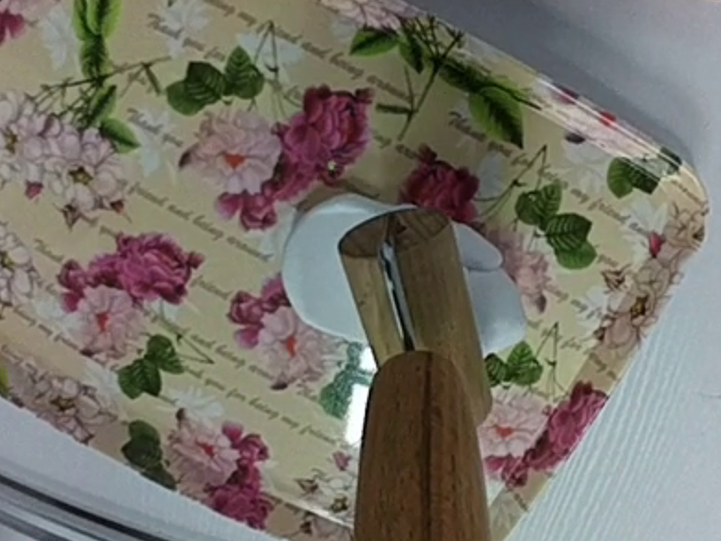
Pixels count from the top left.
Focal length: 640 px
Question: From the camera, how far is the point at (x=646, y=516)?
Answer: The camera is 258 mm from the point at (x=646, y=516).

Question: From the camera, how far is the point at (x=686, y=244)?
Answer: The camera is 218 mm from the point at (x=686, y=244).

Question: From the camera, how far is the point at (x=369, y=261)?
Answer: The camera is 147 mm from the point at (x=369, y=261).

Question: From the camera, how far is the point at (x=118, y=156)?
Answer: The camera is 233 mm from the point at (x=118, y=156).

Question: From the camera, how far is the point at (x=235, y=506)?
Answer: The camera is 263 mm from the point at (x=235, y=506).

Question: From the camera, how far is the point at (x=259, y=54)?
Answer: The camera is 218 mm from the point at (x=259, y=54).

